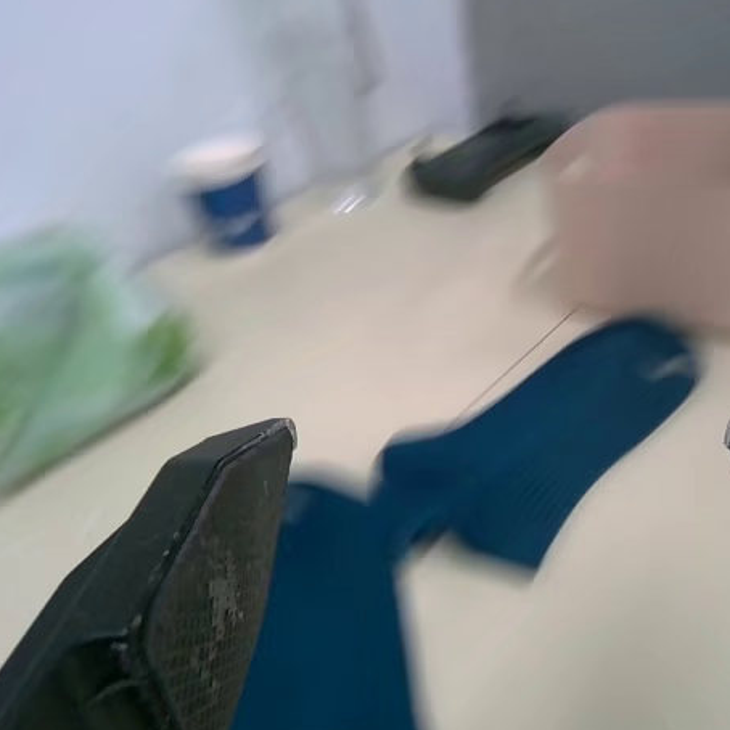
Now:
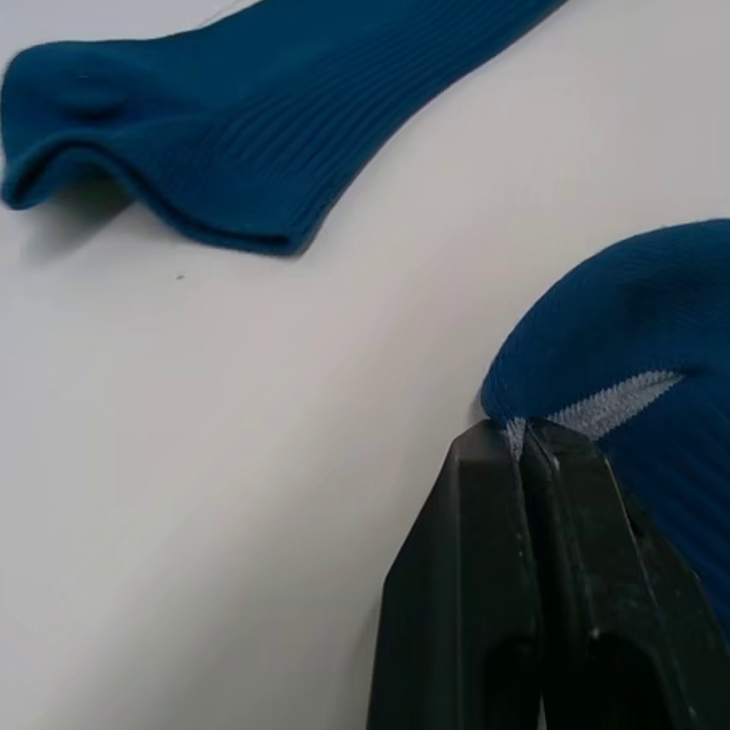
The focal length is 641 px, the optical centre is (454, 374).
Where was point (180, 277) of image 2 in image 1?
[477, 587]
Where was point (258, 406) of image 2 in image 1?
[523, 671]
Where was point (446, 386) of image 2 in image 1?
[621, 674]
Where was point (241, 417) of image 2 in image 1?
[516, 677]
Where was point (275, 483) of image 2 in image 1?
[535, 716]
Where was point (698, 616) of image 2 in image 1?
out of view
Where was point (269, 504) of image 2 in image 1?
[533, 727]
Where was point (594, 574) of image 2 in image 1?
out of view
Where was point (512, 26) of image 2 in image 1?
[659, 418]
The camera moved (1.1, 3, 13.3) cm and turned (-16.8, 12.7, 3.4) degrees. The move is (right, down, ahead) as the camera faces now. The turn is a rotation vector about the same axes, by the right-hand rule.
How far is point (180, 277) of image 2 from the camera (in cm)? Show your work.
Match in image 1: (477, 587)
Lens distortion: small
Corrected for the turn = (477, 587) rotated by (16.8, -12.7, -3.4) degrees = (342, 395)
Disparity in x = 342 − 180 = 162 px
Pixels from centre = 342 − 454 = -112 px
Depth = (focal length × move right − pixels from centre × move ahead) ÷ disparity = (641 × 1.1 − (-112) × 13.3) ÷ 162 = (705.1 − (-1489.6)) ÷ 162 = 2194.7 ÷ 162 = 13.5 cm
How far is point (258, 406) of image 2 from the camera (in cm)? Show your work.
Match in image 1: (523, 671)
Lens distortion: small
Corrected for the turn = (523, 671) rotated by (16.8, -12.7, -3.4) degrees = (390, 464)
Disparity in x = 390 − 258 = 132 px
Pixels from centre = 390 − 454 = -64 px
Depth = (focal length × move right − pixels from centre × move ahead) ÷ disparity = (641 × 1.1 − (-64) × 13.3) ÷ 132 = (705.1 − (-851.2)) ÷ 132 = 1556.3 ÷ 132 = 11.8 cm
